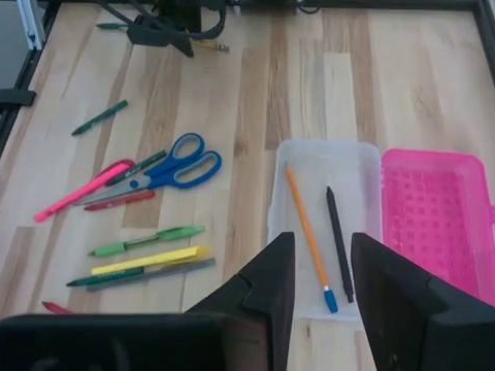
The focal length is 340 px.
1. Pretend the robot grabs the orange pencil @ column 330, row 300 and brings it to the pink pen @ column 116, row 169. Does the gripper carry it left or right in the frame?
Left
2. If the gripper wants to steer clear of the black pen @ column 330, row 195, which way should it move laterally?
Left
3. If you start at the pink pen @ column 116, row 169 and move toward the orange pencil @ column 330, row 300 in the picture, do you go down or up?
Down
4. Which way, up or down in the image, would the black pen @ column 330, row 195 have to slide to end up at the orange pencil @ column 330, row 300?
Down
